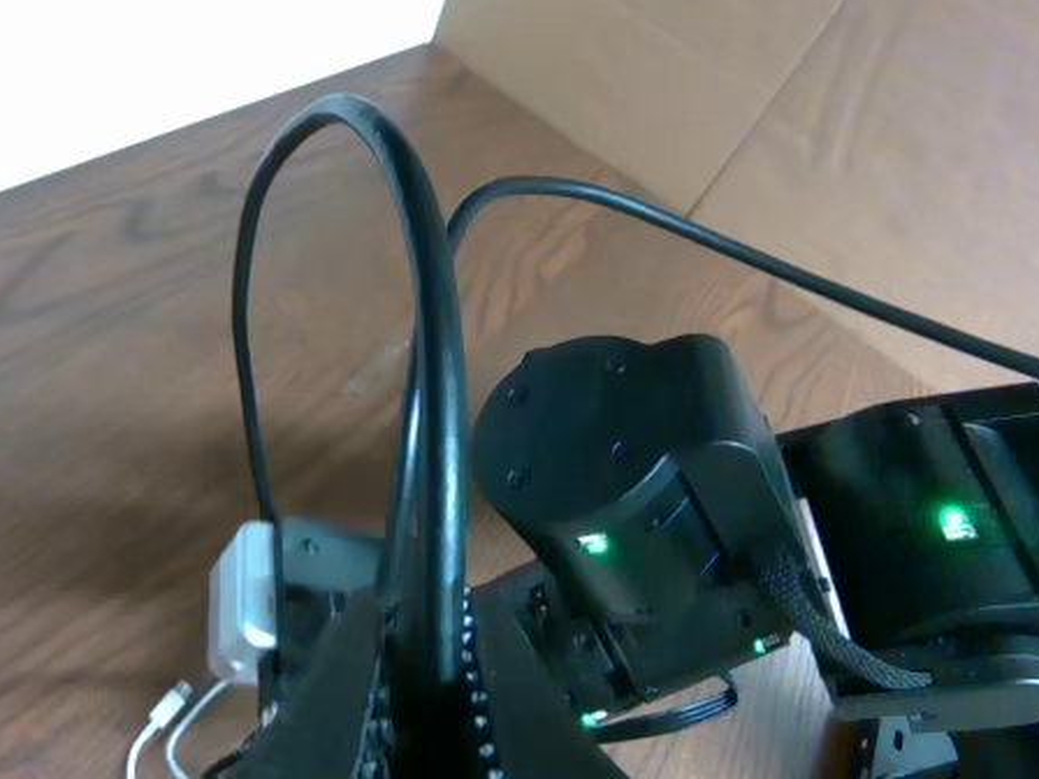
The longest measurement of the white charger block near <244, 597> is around 0.044 m.
